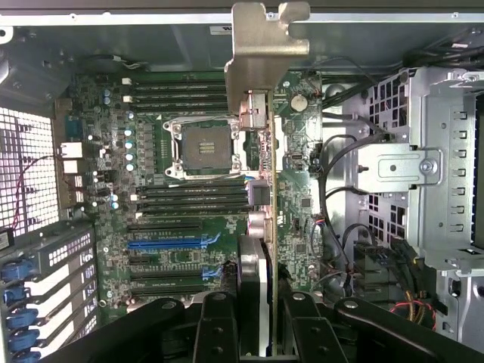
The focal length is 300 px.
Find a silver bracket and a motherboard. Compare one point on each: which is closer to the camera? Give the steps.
Silver bracket: pixel (389, 166), depth ≈ 29.4 cm
Motherboard: pixel (169, 218), depth ≈ 36.6 cm
Compare the depths: 29.4 < 36.6
Closer to the camera: silver bracket
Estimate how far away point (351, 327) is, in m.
0.096
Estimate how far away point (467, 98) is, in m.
0.291
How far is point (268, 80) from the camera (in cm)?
11.6
